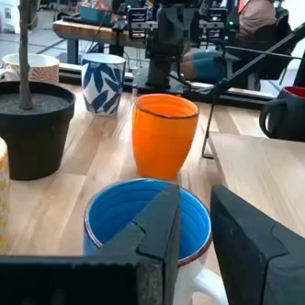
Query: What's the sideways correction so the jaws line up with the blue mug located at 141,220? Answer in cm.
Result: Left: 1.7 cm.
